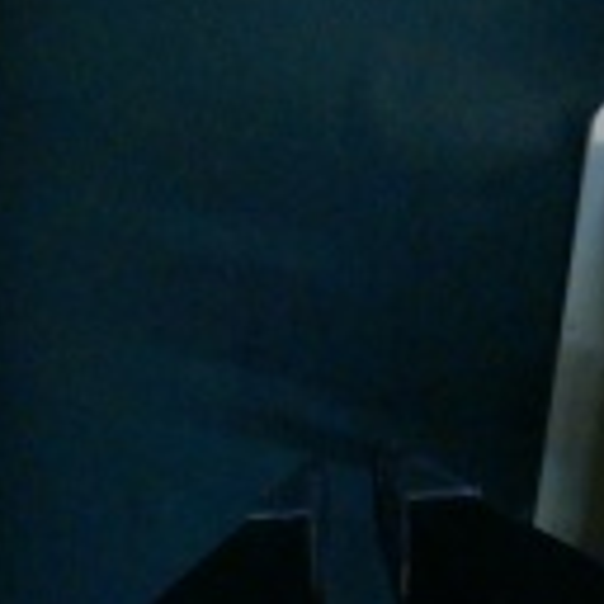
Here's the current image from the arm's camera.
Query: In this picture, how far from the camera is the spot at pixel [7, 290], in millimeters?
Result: Estimated at 277 millimeters.
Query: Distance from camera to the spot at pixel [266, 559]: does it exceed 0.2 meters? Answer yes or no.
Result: no
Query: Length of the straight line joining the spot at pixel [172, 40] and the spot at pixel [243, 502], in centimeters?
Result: 12.7 centimeters
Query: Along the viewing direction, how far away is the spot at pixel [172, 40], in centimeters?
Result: Estimated at 26.9 centimeters.
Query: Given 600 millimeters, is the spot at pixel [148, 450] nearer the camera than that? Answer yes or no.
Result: yes
